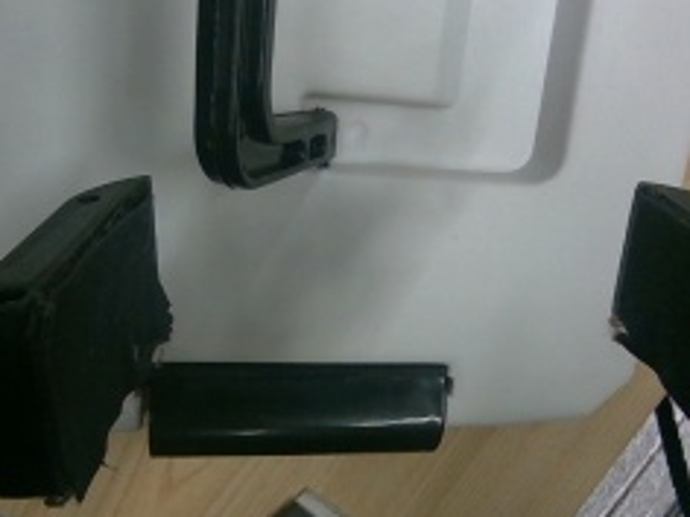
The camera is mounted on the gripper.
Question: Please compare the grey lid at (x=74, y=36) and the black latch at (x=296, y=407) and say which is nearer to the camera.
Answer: grey lid

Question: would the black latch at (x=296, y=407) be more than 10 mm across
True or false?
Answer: True.

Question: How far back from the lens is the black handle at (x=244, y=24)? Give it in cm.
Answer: 8.7

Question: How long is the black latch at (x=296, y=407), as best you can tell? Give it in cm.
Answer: 6.8

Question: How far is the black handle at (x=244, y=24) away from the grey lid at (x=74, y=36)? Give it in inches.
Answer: 2.0

